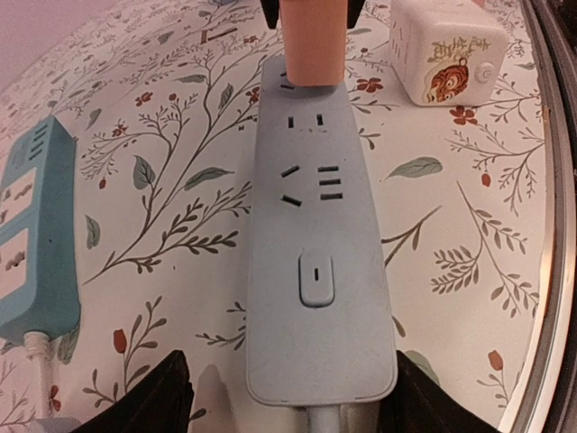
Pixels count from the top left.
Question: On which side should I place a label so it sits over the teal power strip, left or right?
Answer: left

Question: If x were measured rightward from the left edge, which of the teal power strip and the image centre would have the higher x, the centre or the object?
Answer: the centre

